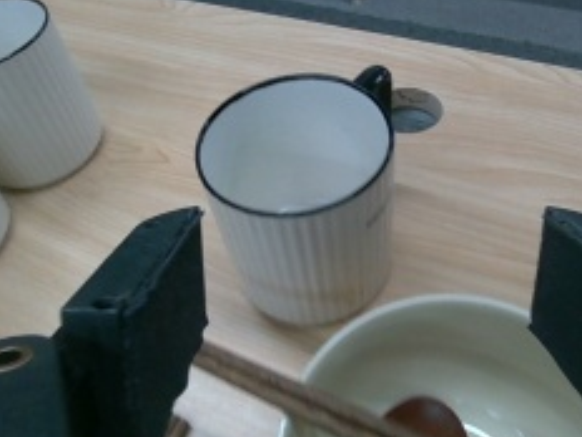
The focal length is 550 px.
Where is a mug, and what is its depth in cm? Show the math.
Pixel: (294, 141)
Edge pixels: (291, 75), (303, 326)
Size in the image = sqrt((303 - 291)^2 + (326 - 75)^2) = 251 px
Actual size ≈ 12.4 cm
Depth = focal length * actual size / size in the image = 550 * 12.4 / 251 = 27.2 cm
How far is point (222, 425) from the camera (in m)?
0.252
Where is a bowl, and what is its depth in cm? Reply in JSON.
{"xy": [450, 347], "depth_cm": 21.8}
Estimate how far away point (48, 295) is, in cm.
30.8
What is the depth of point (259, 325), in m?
0.284
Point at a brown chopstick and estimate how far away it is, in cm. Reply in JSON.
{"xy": [309, 403], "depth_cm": 18.3}
